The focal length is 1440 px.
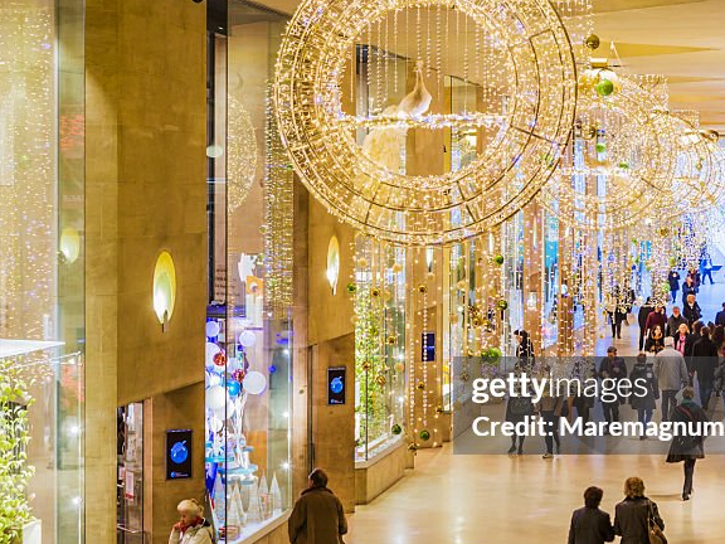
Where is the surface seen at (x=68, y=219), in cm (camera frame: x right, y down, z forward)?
(-200, -36, 976)

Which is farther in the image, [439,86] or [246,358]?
[439,86]

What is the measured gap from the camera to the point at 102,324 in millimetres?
9876

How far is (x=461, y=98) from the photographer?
20087mm

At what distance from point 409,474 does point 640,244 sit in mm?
14199

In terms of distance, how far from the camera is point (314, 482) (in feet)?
36.0

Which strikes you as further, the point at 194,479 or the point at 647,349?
the point at 647,349

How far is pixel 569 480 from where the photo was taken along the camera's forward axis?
54.7 feet

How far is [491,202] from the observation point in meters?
5.72

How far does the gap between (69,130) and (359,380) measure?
7.15 m

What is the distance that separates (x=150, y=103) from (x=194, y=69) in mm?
883

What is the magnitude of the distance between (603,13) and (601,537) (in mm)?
4943

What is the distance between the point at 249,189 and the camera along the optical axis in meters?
12.7

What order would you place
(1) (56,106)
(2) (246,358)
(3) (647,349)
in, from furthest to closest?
(3) (647,349)
(2) (246,358)
(1) (56,106)

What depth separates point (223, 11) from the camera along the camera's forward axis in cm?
1207

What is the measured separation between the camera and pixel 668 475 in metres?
17.0

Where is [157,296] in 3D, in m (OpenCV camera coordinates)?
(-1.50, 0.18, 10.56)

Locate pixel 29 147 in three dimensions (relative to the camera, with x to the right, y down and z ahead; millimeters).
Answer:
(-2179, -811, 9382)

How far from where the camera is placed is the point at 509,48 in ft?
17.8

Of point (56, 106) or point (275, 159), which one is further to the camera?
point (275, 159)

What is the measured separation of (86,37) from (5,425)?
2.71 metres

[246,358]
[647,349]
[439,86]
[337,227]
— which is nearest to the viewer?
[246,358]

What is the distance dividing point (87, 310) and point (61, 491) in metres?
1.24
